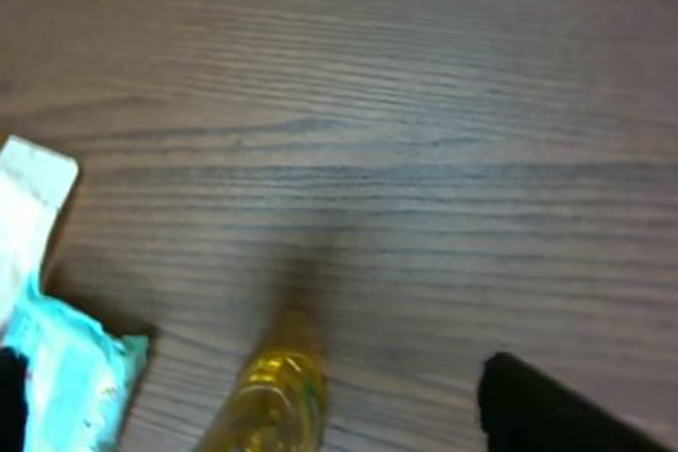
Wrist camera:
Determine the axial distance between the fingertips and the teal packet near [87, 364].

4.5 inches.

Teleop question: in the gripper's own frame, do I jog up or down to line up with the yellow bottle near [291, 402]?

The gripper should go down.

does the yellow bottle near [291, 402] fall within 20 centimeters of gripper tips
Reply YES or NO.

YES

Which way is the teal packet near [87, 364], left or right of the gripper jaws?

My answer: left.

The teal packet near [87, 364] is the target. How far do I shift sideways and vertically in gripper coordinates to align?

Move 3.4 inches left and 4.1 inches down.

